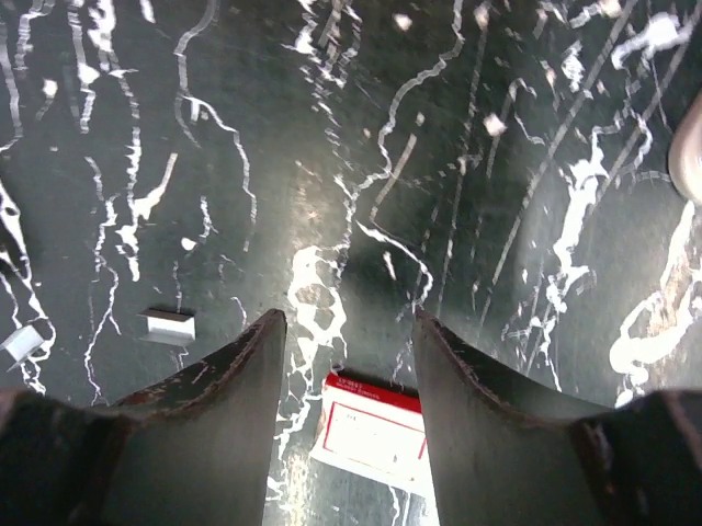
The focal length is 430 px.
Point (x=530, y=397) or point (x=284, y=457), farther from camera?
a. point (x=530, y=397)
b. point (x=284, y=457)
b. point (x=284, y=457)
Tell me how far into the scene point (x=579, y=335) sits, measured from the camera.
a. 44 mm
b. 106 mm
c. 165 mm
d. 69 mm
c. 165 mm
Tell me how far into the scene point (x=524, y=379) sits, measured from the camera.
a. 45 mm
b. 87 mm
b. 87 mm
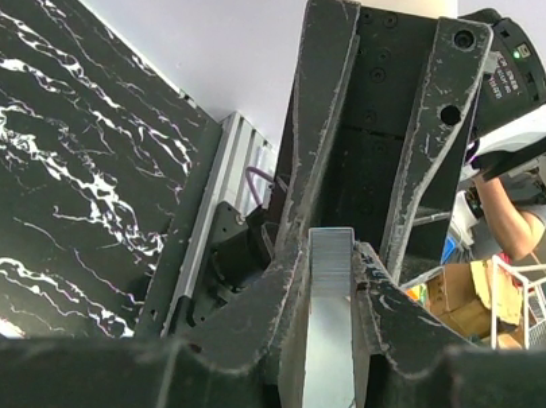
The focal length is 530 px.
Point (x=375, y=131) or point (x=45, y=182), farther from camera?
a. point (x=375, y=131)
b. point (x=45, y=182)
b. point (x=45, y=182)
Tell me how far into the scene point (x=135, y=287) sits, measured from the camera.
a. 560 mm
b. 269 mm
a. 560 mm
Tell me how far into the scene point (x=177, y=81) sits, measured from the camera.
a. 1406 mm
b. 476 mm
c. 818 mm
c. 818 mm
